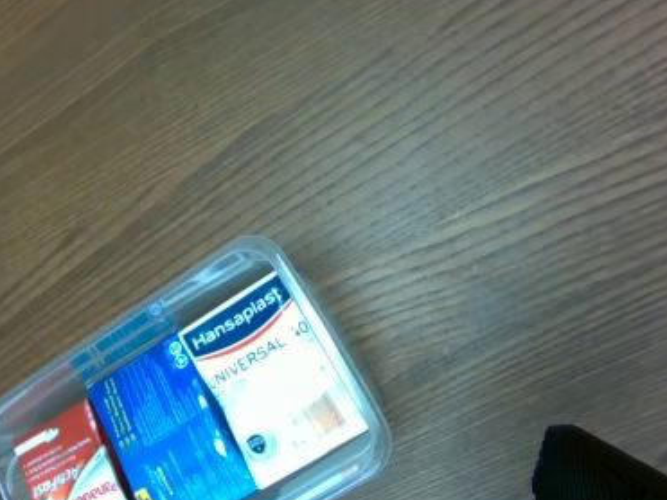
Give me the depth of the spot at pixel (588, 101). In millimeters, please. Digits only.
368
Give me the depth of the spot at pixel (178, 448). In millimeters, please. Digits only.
357
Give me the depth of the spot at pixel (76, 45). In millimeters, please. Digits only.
444
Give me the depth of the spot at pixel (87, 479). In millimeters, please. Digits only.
371
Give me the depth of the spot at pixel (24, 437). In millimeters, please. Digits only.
385
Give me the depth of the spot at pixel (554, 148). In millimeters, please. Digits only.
369
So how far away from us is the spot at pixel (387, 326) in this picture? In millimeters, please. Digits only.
379
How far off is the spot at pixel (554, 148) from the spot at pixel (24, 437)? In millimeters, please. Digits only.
398
